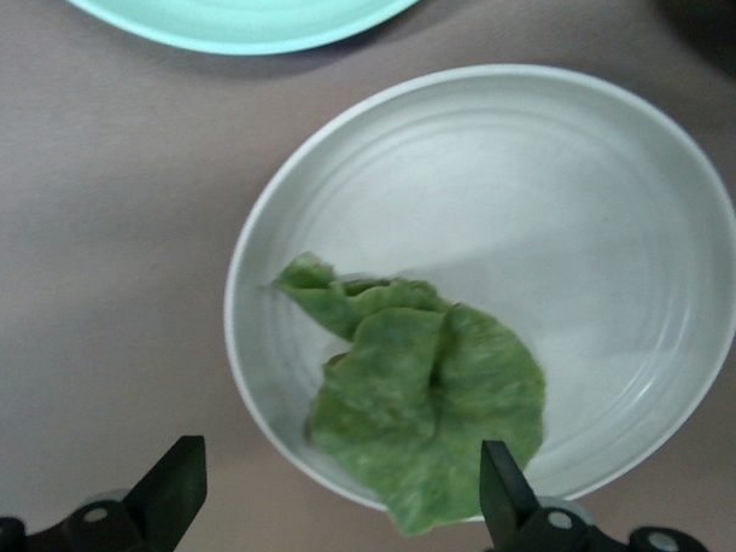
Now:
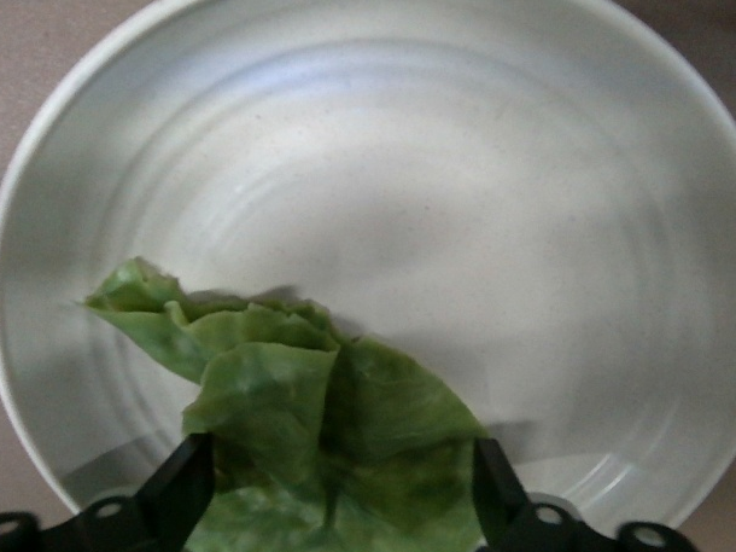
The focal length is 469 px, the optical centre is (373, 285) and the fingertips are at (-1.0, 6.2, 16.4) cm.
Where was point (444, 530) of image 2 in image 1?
[514, 440]
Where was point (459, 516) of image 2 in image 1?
[524, 430]
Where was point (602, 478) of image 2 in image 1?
[631, 393]
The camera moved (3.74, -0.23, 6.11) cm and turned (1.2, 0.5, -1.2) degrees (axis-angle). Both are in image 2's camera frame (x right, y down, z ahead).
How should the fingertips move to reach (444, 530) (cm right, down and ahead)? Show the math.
Match in image 1: (514, 440)
Lens distortion: small
With the camera's turn undone = (514, 440) rotated by (-1.2, -0.5, 1.2) degrees = (507, 453)
Shift in y = 453 - 530 = -77 px
Pixels from centre = 453 - 285 = 168 px
Depth = (focal length * move down - pixels from centre * move ahead) / shift = (469 * (-0.23) - 168 * 6.11) / (-77) = (-107.87 - 1026.48) / (-77) = -1134.35 / (-77) = 14.7 cm
Right of the camera = (x - centre x) * depth / focal length = (444 - 373) * 14.7 / 469 = 2.2 cm
Down from the camera = (y - centre y) * depth / focal length = (530 - 285) * 14.7 / 469 = 7.7 cm
From the fingertips = (right, down, depth) - fingertips = (2.2, 7.7, 14.7) - (-1.0, 6.2, 16.4) = (3.2, 1.5, -1.7) cm
If I closed now, would that point be between the fingertips? maybe
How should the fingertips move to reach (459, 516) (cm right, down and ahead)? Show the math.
Match in image 1: (524, 430)
Lens distortion: small
With the camera's turn undone = (524, 430) rotated by (-1.2, -0.5, 1.2) degrees = (517, 444)
Shift in y = 444 - 516 = -72 px
Pixels from centre = 444 - 285 = 159 px
Depth = (focal length * move down - pixels from centre * move ahead) / shift = (469 * (-0.23) - 159 * 6.11) / (-72) = (-107.87 - 971.49) / (-72) = -1079.36 / (-72) = 15.0 cm
Right of the camera = (x - centre x) * depth / focal length = (459 - 373) * 15.0 / 469 = 2.8 cm
Down from the camera = (y - centre y) * depth / focal length = (516 - 285) * 15.0 / 469 = 7.4 cm
From the fingertips = (right, down, depth) - fingertips = (2.8, 7.4, 15.0) - (-1.0, 6.2, 16.4) = (3.8, 1.2, -1.4) cm
If I closed now, would that point be between the fingertips? maybe
